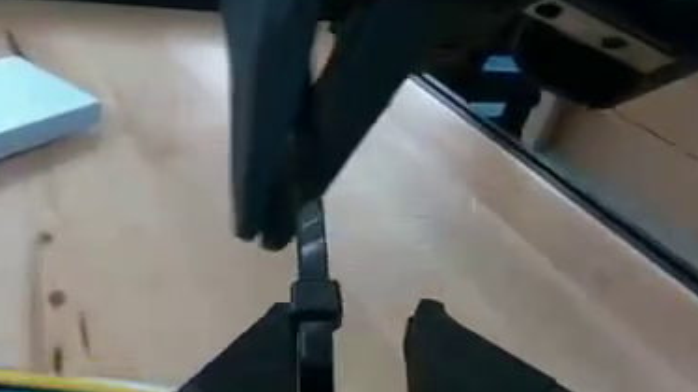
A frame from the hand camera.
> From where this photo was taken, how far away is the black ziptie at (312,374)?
Around 8.9 cm
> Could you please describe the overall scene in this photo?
Dark gripper parts are seen close up above a light wooden surface with a few darker knots in the grain. A thin black strip runs up the middle of the view to a dark gripper, and a pale blue block-like object sits off to the left. A dark edge runs diagonally along the right side of the surface.
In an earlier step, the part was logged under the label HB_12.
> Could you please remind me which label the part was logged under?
The part was logged under the label HB_12.
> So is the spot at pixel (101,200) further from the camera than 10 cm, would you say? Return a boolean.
True
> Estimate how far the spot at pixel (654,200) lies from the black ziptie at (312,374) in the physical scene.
Around 279.4 cm
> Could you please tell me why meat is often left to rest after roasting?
Resting lets the juices settle back through the meat so that it stays moist when sliced.
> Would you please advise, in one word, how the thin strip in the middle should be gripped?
Gently
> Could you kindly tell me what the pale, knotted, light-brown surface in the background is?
A wooden tabletop
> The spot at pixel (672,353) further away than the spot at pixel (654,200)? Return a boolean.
False
